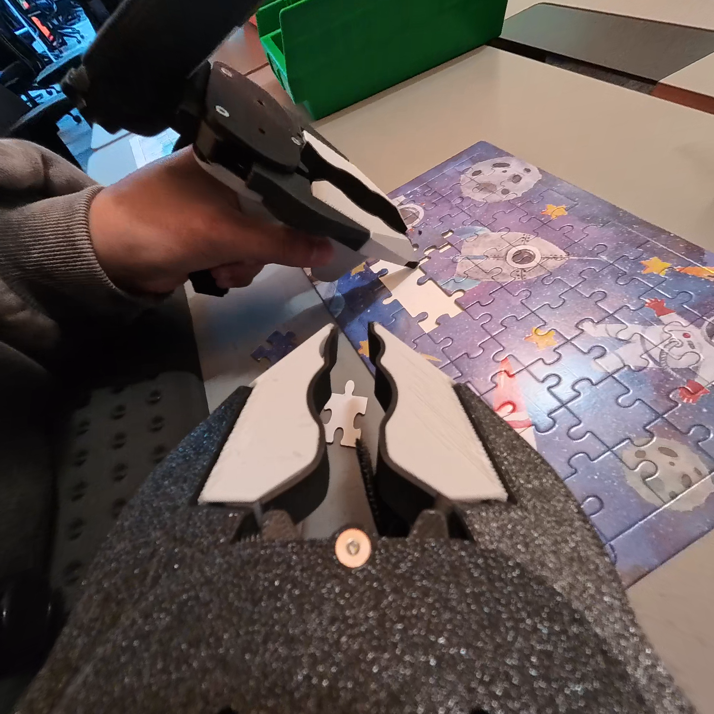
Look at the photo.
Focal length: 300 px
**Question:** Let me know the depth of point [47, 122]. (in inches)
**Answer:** 28.3 inches

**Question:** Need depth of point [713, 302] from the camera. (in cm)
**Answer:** 17.0 centimeters

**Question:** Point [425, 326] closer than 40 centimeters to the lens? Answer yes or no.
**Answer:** yes

